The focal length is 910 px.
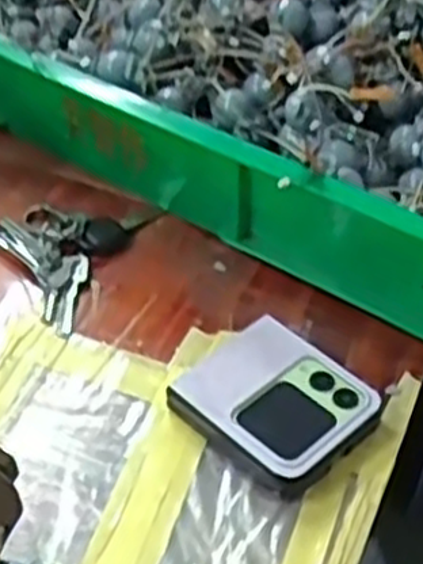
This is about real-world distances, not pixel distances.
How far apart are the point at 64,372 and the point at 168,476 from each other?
0.295 feet

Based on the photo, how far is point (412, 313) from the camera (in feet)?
1.638

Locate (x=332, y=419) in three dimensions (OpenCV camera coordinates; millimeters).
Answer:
(61, 70, 455)

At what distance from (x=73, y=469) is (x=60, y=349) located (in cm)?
8.4

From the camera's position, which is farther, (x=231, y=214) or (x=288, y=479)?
(x=231, y=214)

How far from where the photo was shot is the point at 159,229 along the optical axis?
60.2 cm

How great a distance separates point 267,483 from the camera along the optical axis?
43.8 centimetres

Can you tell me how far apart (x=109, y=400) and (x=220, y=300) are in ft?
0.331

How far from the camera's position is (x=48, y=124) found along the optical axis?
627 mm

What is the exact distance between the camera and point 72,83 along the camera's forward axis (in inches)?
22.44

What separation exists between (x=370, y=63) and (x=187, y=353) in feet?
0.741

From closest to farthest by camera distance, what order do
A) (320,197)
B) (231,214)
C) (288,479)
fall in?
(288,479) → (320,197) → (231,214)

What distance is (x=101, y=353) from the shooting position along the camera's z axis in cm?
51.0

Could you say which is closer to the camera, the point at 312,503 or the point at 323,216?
the point at 312,503

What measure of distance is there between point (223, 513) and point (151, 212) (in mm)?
240

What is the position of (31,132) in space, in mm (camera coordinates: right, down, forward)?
(-124, -103, 649)

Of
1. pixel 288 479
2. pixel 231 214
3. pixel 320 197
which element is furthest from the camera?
pixel 231 214

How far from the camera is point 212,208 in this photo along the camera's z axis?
0.569m

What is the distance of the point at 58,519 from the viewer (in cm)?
43.2

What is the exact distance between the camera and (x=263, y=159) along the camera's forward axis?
0.503m

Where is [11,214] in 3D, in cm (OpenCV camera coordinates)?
(-13.1, -4.3, 60.9)

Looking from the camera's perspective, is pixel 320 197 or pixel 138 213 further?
pixel 138 213

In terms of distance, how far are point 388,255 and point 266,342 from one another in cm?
8.1
